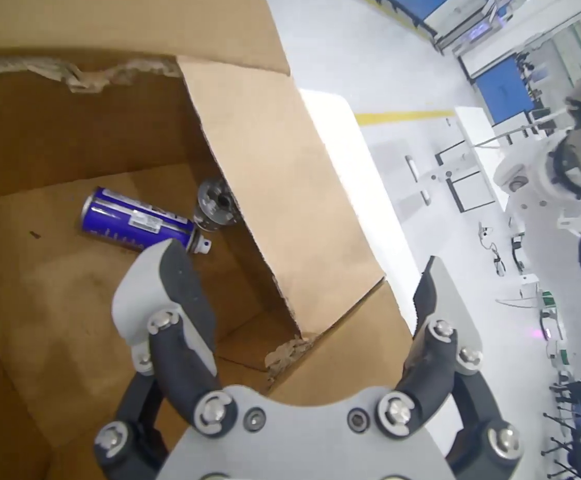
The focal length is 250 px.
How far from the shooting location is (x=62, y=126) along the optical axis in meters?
0.183

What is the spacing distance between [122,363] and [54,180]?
18.3 cm

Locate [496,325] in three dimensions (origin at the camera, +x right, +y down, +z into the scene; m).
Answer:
(2.179, 0.904, 2.385)

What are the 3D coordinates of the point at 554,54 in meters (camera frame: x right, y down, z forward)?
(4.829, -3.438, 3.755)

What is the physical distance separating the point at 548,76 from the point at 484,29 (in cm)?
177.5

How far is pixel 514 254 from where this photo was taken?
3.194 metres

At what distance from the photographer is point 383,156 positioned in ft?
6.177

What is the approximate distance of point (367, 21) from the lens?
96.26 inches

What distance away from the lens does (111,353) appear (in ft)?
0.755

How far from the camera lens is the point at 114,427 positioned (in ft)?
0.228

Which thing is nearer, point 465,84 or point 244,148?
point 244,148

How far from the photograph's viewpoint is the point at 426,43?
340.1 centimetres

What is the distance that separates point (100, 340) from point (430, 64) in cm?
447.4

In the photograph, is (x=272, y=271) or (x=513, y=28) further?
(x=513, y=28)

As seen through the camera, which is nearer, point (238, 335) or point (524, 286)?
point (238, 335)

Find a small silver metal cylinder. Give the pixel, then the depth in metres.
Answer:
(217, 211), 0.271 metres

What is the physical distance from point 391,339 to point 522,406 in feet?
12.191

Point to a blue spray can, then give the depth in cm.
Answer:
(135, 222), 23.5 cm

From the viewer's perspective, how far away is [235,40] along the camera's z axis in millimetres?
208
